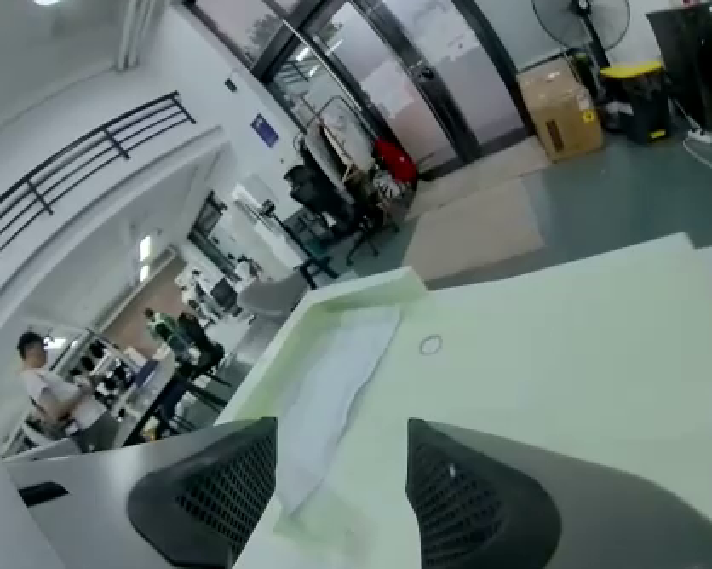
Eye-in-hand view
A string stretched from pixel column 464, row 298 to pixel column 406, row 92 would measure 10.4 ft.
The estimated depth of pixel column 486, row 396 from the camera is 0.7 ft.
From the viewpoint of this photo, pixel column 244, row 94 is 9.6 ft away.
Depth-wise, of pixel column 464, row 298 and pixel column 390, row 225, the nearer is pixel column 464, row 298.
